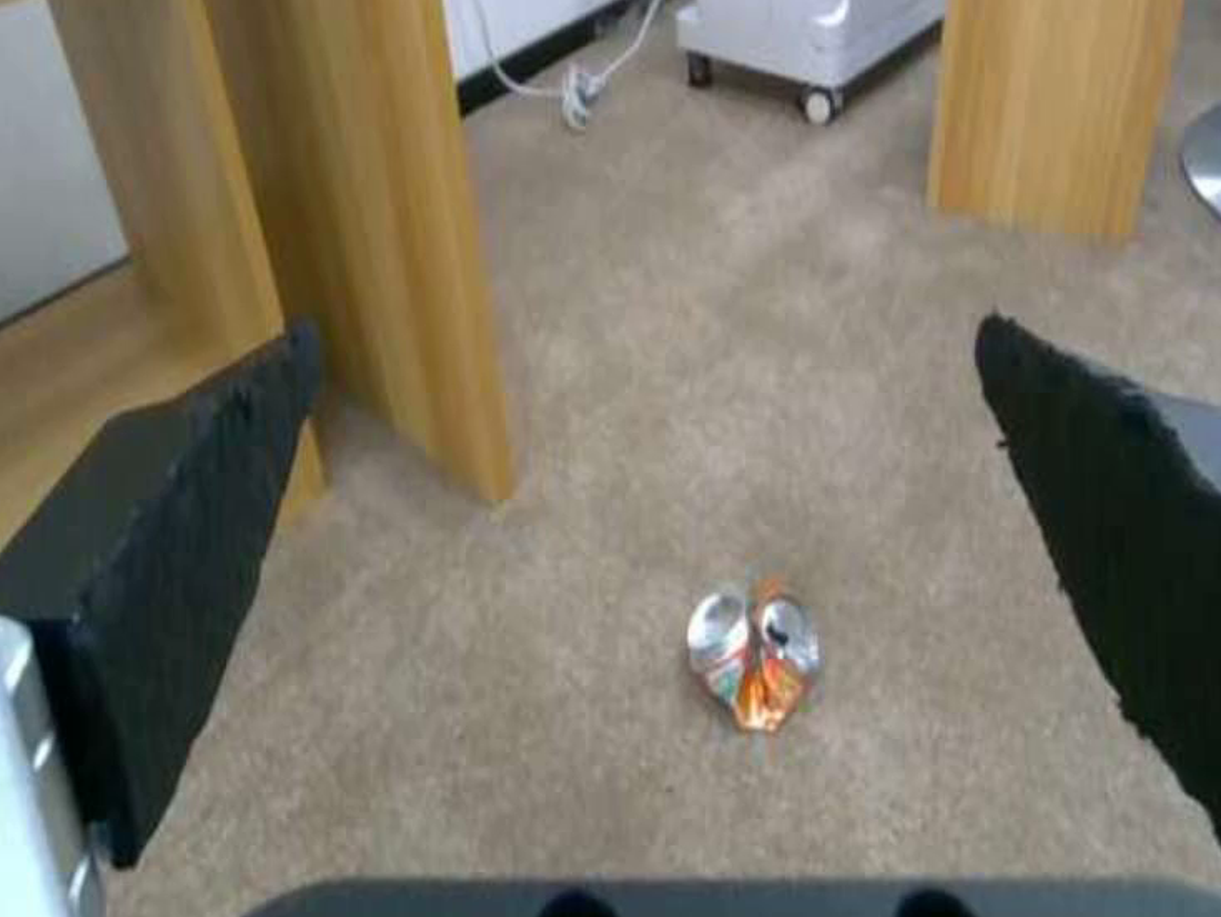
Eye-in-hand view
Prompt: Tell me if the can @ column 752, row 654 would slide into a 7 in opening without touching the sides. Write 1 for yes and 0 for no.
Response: 1

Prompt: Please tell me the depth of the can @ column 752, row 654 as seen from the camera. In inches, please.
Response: about 22.4 in

